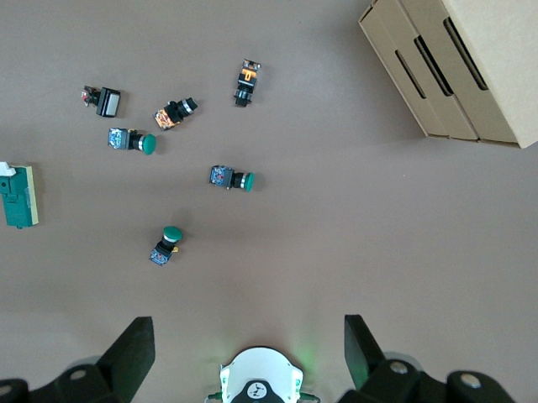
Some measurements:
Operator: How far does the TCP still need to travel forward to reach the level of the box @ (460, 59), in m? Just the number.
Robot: 0.220
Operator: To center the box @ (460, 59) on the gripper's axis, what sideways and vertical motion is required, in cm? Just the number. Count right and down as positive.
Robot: 22.5, -19.7
